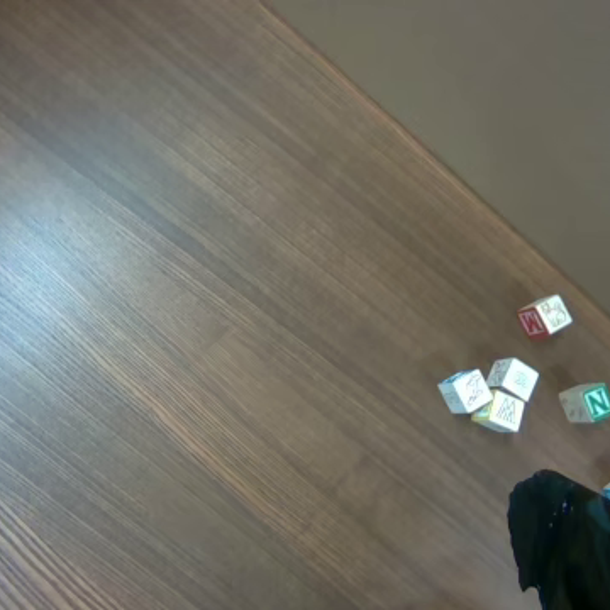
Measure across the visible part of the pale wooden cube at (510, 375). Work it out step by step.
Real size ≈ 4.1 cm
Edges: (492, 368), (534, 385)
Size in the image = √((534 − 492)² + (385 − 368)²) = 45 px
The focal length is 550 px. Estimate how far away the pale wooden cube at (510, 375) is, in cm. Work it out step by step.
Distance from the camera = focal length × real size ÷ size in the image = 550 × 4.1 ÷ 45 = 50.1 cm
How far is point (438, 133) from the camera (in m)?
0.557
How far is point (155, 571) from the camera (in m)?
0.431
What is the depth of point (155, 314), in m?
0.477
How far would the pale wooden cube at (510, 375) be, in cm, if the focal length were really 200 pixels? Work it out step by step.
Distance from the camera = focal length × real size ÷ size in the image = 200 × 4.1 ÷ 45 = 18.2 cm
